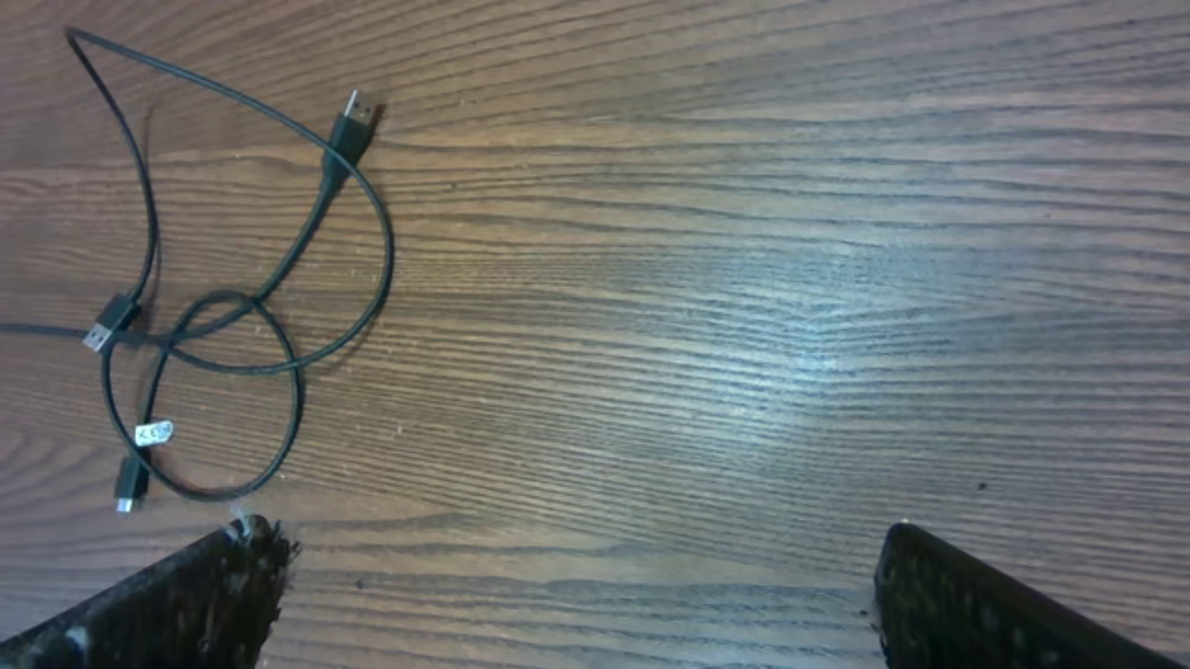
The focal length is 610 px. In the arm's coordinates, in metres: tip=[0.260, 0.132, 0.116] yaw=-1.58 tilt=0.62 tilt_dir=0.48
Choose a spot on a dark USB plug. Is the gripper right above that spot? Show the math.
Dark USB plug: pixel (121, 309)
Where the gripper would land: (705, 469)
Gap right in the picture: about -0.306 m
Gap up in the picture: about 0.069 m
Picture right, in the arm's axes = (cos(yaw), sin(yaw)) = (cos(-1.58), sin(-1.58)) = (-0.009, -1.000)
Picture up, in the arm's axes = (-sin(yaw), cos(yaw)) = (1.000, -0.009)
Move = gap right * picture right + gap up * picture up = -0.306 * (-0.009, -1.000) + 0.069 * (1.000, -0.009) = (0.072, 0.305) m
Target = tip + move = (0.260, 0.132) + (0.072, 0.305) = (0.332, 0.437) m
Length of the move = sqrt(0.072^2 + 0.305^2) = 0.313 m
Lined up (within 0.02 m)? 0.313 >= 0.02, so no
